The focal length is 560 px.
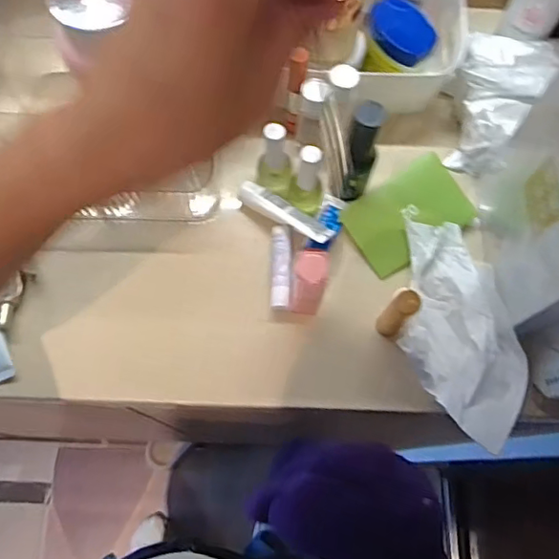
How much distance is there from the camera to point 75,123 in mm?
192

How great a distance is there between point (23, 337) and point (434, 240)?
0.337 meters

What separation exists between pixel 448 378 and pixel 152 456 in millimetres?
1063

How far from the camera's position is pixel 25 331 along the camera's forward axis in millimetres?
445

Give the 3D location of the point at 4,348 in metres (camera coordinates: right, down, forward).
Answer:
(-0.213, 0.053, 0.435)

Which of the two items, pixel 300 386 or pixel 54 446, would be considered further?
pixel 54 446

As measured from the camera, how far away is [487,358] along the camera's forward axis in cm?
42.7

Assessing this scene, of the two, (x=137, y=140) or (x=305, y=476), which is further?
(x=305, y=476)

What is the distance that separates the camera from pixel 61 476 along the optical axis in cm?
134.1

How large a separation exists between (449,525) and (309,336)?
1.073 metres

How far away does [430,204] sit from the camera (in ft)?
1.552

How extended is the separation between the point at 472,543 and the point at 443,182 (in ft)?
3.656

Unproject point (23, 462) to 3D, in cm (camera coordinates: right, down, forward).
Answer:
(-61.0, 43.4, 134.5)

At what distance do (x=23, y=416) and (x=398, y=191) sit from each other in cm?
120.4

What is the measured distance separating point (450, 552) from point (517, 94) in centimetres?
115.6

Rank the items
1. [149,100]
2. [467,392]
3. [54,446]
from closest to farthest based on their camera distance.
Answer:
[149,100], [467,392], [54,446]

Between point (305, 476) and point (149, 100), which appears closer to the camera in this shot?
point (149, 100)

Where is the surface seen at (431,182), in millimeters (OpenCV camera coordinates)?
(129, -82, 472)

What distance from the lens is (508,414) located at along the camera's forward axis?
1.365 ft

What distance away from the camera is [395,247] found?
469 millimetres

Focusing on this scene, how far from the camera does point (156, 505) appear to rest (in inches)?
51.75

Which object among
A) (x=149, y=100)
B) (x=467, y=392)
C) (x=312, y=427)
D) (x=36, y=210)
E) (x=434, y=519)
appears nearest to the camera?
(x=149, y=100)

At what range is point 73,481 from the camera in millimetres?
1341
